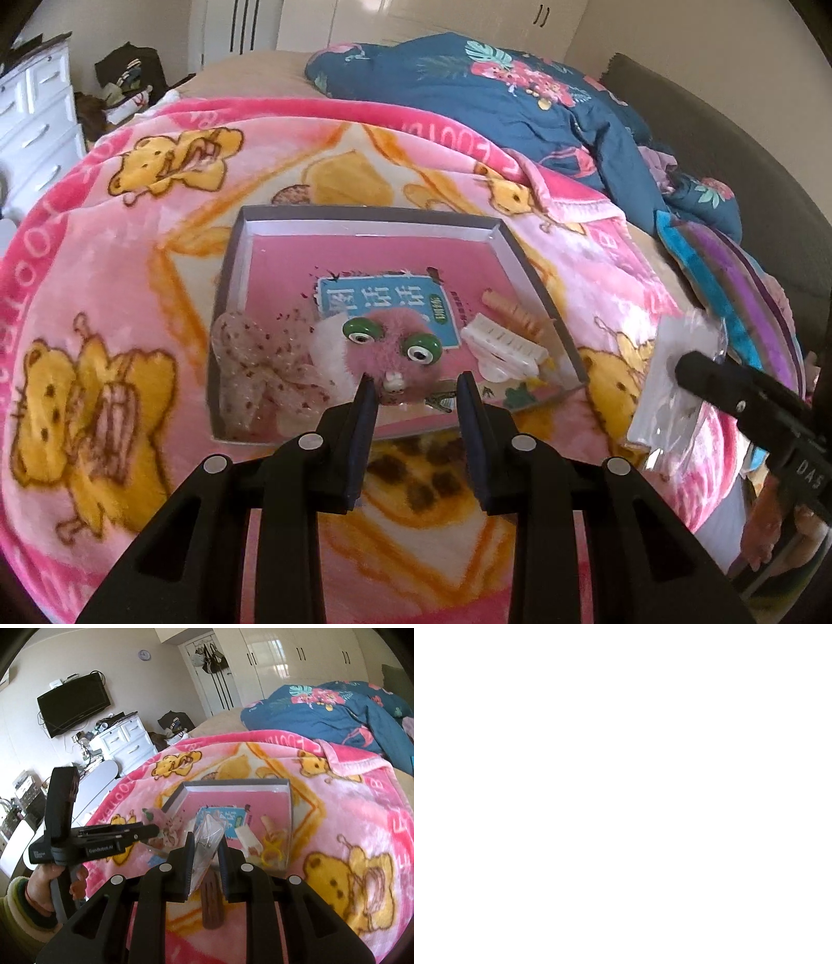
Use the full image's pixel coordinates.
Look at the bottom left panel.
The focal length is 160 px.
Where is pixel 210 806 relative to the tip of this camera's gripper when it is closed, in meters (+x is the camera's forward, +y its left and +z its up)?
(0.279, -0.010, 0.015)

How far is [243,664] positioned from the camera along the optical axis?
70.17 inches

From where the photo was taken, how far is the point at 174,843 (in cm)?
31.9

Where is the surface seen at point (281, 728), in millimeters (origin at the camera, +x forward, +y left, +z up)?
(494, -276, 254)

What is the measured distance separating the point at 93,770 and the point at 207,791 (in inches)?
45.91

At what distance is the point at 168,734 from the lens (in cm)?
188.7

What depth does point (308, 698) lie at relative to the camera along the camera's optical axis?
405mm

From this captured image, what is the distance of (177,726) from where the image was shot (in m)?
2.070

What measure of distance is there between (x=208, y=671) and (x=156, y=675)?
1.161 m

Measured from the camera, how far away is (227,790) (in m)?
0.431

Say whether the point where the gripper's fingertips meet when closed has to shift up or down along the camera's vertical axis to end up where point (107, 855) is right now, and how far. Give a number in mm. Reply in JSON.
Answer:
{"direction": "down", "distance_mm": 21}

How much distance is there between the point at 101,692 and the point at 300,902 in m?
2.036

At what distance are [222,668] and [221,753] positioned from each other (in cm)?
293.9

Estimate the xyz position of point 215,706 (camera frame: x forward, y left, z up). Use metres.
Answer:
(3.076, -0.214, 2.017)

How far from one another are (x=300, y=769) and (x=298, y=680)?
2.358 metres

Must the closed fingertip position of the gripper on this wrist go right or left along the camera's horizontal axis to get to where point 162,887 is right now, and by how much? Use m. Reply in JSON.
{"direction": "left", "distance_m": 0.021}

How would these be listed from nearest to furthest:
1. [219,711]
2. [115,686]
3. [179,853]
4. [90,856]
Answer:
[179,853] → [90,856] → [115,686] → [219,711]

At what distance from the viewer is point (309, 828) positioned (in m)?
0.261

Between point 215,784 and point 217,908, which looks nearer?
point 217,908

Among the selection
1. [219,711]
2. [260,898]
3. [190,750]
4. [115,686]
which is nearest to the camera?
[260,898]

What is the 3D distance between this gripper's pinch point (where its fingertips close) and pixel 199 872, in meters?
0.027

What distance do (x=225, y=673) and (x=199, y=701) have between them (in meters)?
0.884

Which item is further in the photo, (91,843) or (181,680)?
(181,680)

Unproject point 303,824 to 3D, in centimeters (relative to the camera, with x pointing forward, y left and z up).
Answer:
(27.5, -19.8, -5.4)

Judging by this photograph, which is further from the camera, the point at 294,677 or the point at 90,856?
the point at 294,677

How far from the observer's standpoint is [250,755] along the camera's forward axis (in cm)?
54.8

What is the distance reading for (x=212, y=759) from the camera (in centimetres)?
61.9
